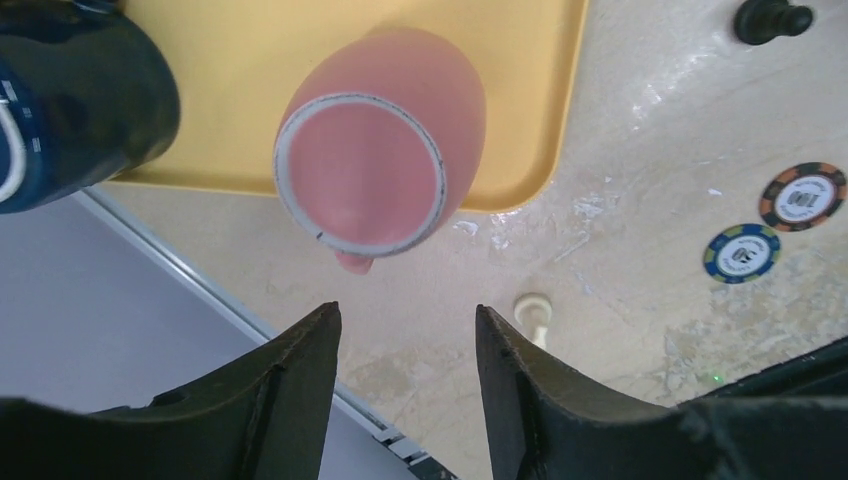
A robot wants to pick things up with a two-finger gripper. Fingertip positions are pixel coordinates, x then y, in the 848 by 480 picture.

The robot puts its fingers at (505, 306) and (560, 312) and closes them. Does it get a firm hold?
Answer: Yes

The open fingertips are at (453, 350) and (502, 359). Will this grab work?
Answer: No

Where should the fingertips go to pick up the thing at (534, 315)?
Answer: [[490, 317], [578, 310]]

